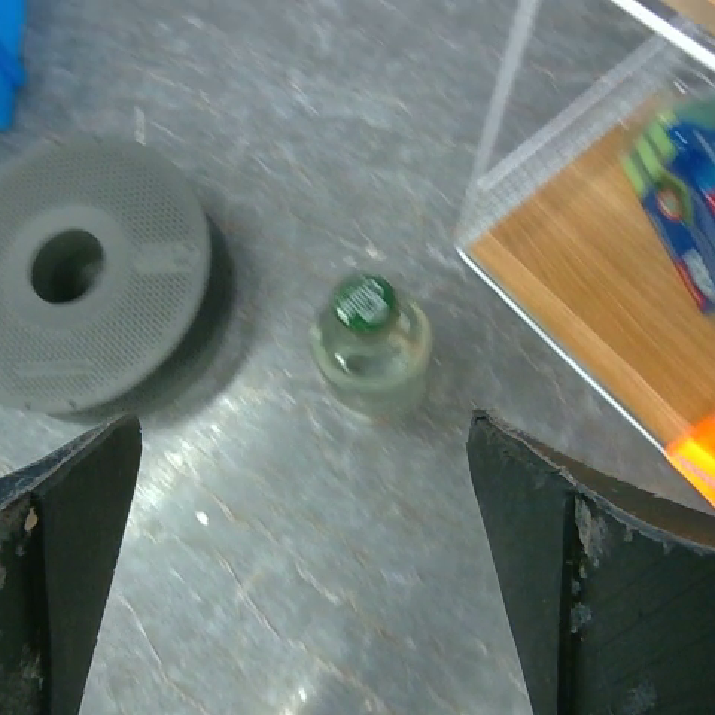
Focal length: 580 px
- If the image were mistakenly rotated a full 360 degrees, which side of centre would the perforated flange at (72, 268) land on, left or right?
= left
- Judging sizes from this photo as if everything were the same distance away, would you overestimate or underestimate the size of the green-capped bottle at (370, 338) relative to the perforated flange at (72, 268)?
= overestimate
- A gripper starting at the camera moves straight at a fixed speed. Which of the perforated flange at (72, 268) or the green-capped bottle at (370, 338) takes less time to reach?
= the green-capped bottle
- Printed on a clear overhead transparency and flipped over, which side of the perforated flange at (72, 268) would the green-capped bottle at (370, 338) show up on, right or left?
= left
